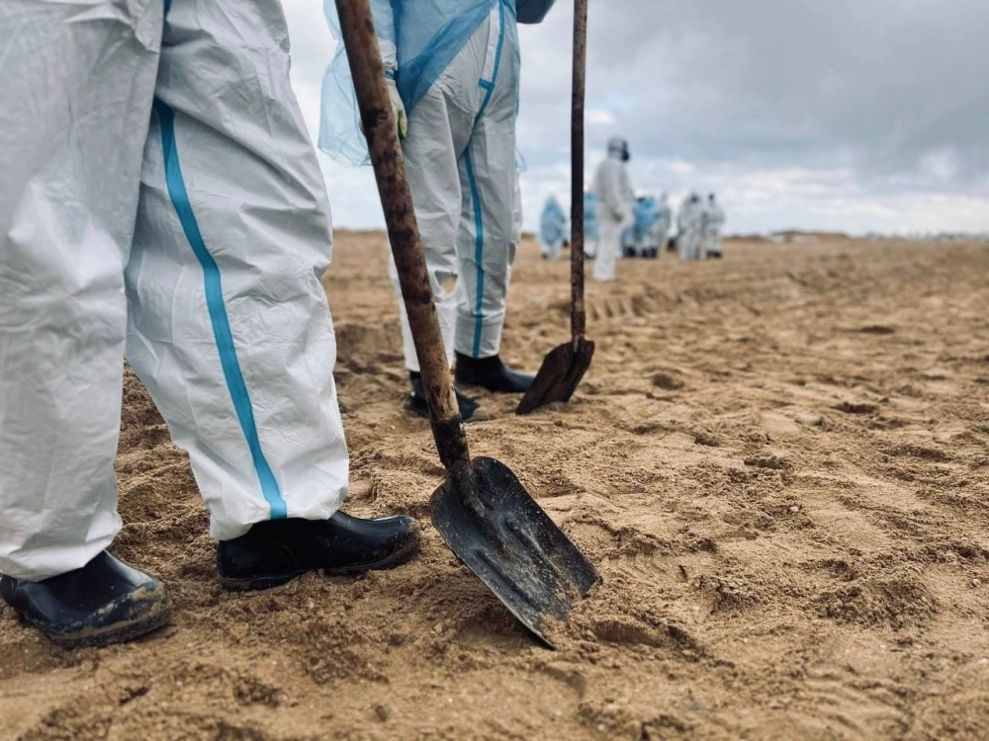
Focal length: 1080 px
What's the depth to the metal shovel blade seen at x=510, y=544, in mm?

1531 mm

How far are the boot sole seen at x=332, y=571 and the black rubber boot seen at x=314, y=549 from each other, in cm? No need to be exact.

5 cm

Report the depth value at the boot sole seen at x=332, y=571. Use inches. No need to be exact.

61 in

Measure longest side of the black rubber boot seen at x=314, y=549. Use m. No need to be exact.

0.29 m

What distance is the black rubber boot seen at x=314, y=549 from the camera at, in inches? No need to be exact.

60 in

